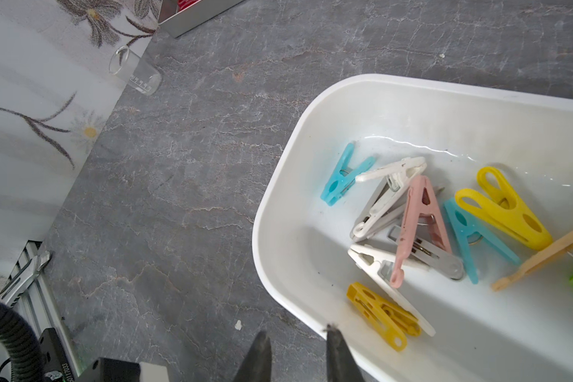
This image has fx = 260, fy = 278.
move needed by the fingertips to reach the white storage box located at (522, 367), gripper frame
Right by 14.0 cm, down by 6.8 cm and forward by 3.7 cm.
